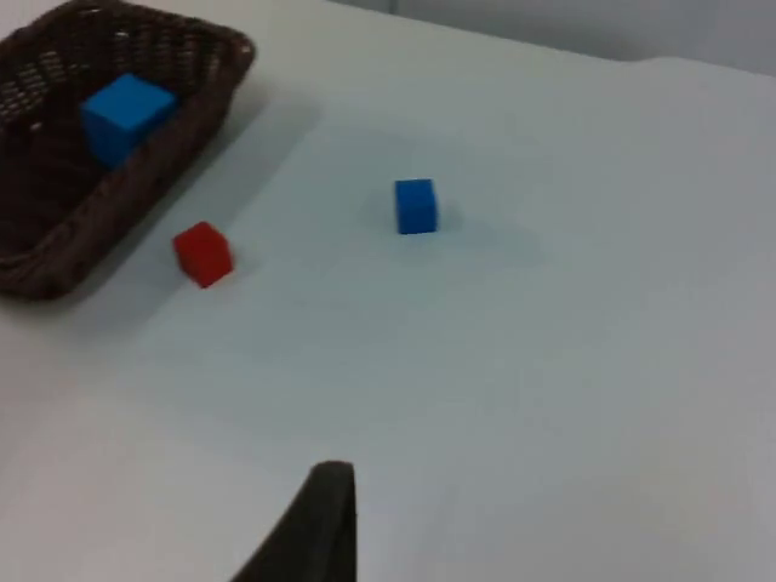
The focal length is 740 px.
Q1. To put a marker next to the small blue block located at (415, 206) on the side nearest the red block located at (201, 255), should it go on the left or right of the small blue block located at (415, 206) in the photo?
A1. left

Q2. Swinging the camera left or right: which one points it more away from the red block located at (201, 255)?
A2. right

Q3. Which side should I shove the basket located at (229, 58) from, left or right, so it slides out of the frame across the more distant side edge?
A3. left

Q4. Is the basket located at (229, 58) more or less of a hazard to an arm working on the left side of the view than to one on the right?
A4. more

